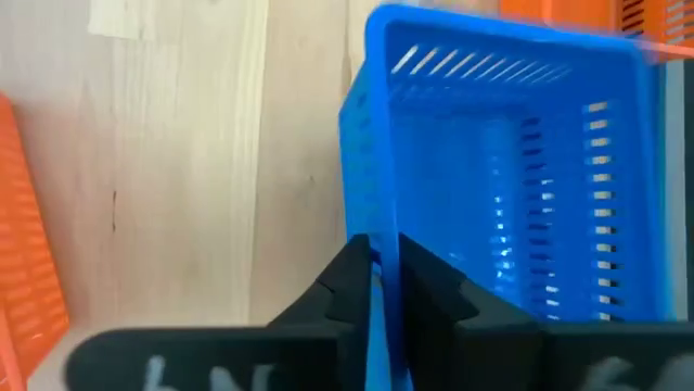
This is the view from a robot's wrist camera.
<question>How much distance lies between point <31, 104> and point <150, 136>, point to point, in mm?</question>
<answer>Best guess: 58 millimetres.</answer>
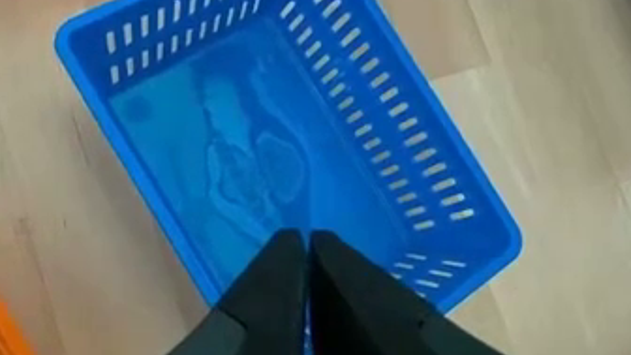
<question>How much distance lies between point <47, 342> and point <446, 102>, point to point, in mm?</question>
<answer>Best guess: 205 millimetres.</answer>
